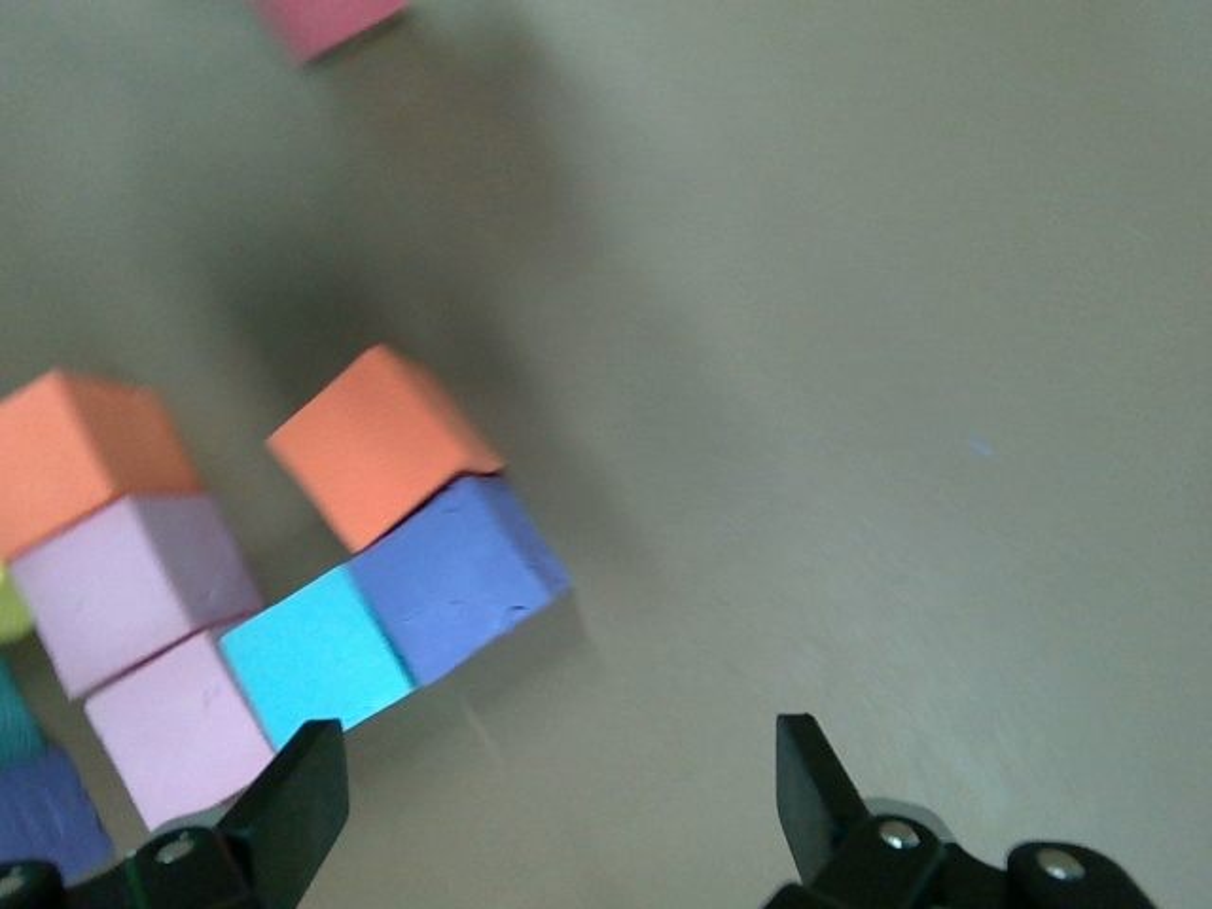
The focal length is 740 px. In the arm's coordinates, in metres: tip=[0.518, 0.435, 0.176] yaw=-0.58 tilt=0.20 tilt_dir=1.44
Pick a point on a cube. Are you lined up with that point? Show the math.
Cube: at (148, 572)
Spot straight below the gripper: (617, 609)
Error right in the image ~ -0.187 m
Error up in the image ~ 0.023 m
Image right, in the arm's axes = (cos(yaw), sin(yaw)) = (cos(-0.58), sin(-0.58)) = (0.836, -0.548)
Image up, in the arm's axes = (-sin(yaw), cos(yaw)) = (0.548, 0.836)
Move = error right * image right + error up * image up = -0.187 * (0.836, -0.548) + 0.023 * (0.548, 0.836) = (-0.144, 0.122) m
New position = tip + move = (0.518, 0.435) + (-0.144, 0.122) = (0.374, 0.557) m
Distance to move = sqrt((-0.144)**2 + 0.122**2) = 0.189 m
Lined up (within 0.02 m)? 0.189 >= 0.02, so no
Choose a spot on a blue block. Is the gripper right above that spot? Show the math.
Blue block: at (464, 569)
Spot straight below the gripper: (617, 609)
Error right in the image ~ -0.056 m
Error up in the image ~ 0.025 m
Image right, in the arm's axes = (cos(yaw), sin(yaw)) = (cos(-0.58), sin(-0.58)) = (0.836, -0.548)
Image up, in the arm's axes = (-sin(yaw), cos(yaw)) = (0.548, 0.836)
Move = error right * image right + error up * image up = -0.056 * (0.836, -0.548) + 0.025 * (0.548, 0.836) = (-0.033, 0.052) m
New position = tip + move = (0.518, 0.435) + (-0.033, 0.052) = (0.485, 0.487) m
Distance to move = sqrt((-0.033)**2 + 0.052**2) = 0.062 m
Lined up (within 0.02 m)? 0.062 >= 0.02, so no
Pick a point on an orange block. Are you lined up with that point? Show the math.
Orange block: at (381, 440)
Spot straight below the gripper: (617, 609)
Error right in the image ~ -0.090 m
Error up in the image ~ 0.076 m
Image right, in the arm's axes = (cos(yaw), sin(yaw)) = (cos(-0.58), sin(-0.58)) = (0.836, -0.548)
Image up, in the arm's axes = (-sin(yaw), cos(yaw)) = (0.548, 0.836)
Move = error right * image right + error up * image up = -0.090 * (0.836, -0.548) + 0.076 * (0.548, 0.836) = (-0.034, 0.113) m
New position = tip + move = (0.518, 0.435) + (-0.034, 0.113) = (0.484, 0.548) m
Distance to move = sqrt((-0.034)**2 + 0.113**2) = 0.118 m
Lined up (within 0.02 m)? 0.118 >= 0.02, so no
